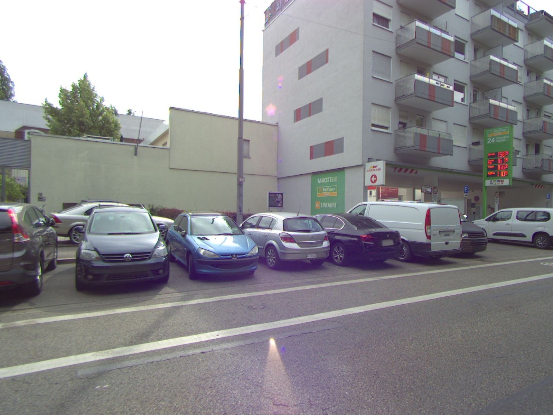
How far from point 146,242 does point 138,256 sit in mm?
290

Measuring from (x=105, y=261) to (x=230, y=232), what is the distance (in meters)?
2.94

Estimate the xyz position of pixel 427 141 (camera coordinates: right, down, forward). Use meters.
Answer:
(8.50, -3.54, 19.18)

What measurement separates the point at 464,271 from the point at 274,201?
10.0m

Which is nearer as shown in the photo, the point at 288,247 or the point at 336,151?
the point at 288,247

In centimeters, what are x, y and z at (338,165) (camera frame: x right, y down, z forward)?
(368, -239, 2034)

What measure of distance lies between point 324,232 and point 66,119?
3010cm

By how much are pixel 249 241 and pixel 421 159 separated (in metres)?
16.7

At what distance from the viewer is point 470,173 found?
78.9ft

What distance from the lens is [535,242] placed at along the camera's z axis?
15.8 meters

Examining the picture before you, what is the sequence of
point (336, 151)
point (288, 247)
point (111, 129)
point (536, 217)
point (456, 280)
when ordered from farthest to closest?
point (111, 129)
point (336, 151)
point (536, 217)
point (288, 247)
point (456, 280)

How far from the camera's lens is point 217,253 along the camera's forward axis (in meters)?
7.49

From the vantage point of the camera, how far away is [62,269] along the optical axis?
8389 millimetres

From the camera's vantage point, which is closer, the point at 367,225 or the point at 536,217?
the point at 367,225

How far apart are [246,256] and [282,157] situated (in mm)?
18535

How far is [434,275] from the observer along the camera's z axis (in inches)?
326

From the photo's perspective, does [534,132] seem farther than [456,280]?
Yes

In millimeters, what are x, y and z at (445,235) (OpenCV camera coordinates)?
(5360, 852, 10748)

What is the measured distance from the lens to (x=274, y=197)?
17.3 meters

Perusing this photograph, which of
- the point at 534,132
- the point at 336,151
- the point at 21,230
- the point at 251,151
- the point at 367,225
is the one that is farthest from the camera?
the point at 534,132

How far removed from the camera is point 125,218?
9.20 meters

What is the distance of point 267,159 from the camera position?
1035 inches

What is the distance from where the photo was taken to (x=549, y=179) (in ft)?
95.1
